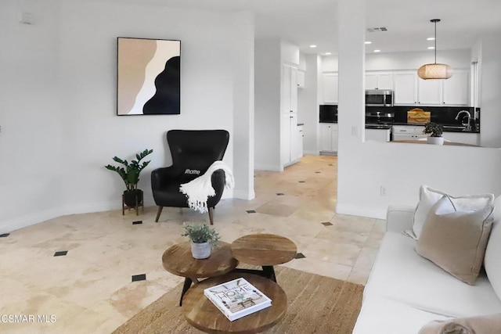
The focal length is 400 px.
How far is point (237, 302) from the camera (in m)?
1.912
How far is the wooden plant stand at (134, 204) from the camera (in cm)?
483.6
